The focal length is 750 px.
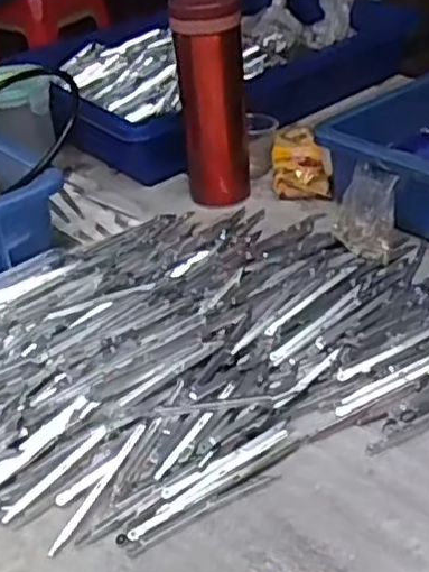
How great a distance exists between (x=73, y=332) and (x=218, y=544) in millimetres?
177

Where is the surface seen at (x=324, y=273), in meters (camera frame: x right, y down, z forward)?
(0.080, -0.009, 0.549)

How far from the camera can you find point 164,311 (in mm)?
512

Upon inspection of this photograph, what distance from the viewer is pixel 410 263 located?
59.7 cm

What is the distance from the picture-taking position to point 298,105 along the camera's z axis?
0.85m

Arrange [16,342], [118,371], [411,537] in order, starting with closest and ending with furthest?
[411,537] < [118,371] < [16,342]

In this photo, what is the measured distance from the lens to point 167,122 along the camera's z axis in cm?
71.8

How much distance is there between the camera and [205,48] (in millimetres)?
627

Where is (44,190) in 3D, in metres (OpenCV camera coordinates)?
(-0.136, -0.076, 0.604)

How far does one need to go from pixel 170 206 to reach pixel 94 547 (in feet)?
1.28

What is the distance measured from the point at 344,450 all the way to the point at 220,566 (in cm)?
10.5

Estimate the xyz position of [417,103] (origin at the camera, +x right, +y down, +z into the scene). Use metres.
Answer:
(0.193, -0.173, 0.727)

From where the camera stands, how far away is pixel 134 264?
589 millimetres

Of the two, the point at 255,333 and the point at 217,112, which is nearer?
the point at 255,333

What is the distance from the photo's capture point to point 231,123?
685 mm

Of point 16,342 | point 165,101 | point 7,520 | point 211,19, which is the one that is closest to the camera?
point 7,520

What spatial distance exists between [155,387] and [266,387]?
7.0cm

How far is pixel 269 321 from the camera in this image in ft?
1.66

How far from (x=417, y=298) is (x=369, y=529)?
0.20 m

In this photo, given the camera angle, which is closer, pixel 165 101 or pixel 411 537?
pixel 411 537

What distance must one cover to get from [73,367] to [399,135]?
16.58 inches

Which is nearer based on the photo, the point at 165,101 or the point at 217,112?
the point at 217,112

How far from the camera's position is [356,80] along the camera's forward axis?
86.3 centimetres
